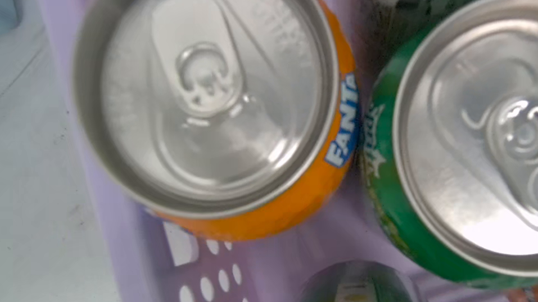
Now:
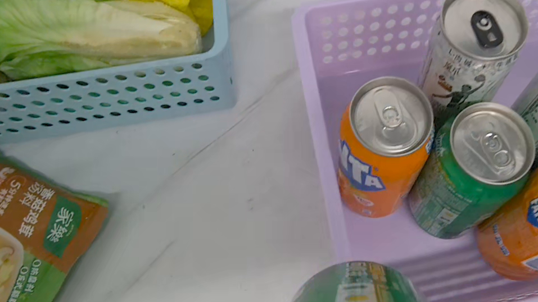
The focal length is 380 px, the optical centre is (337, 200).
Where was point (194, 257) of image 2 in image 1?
out of view
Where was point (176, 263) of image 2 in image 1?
out of view
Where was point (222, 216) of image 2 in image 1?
[34, 243]
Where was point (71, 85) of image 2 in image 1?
out of view
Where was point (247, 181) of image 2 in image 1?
[67, 174]
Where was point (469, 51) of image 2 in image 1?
out of view
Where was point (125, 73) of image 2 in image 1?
out of view
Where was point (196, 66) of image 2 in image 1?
out of view
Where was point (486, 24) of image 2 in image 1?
out of view
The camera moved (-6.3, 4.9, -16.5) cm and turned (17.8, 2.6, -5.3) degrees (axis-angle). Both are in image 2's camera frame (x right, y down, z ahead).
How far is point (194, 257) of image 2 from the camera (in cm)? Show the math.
Same point in image 1: out of view, so can't triangulate
Depth ≈ 32.3 cm
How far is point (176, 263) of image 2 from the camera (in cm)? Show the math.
Same point in image 1: out of view, so can't triangulate
Depth ≈ 32.2 cm
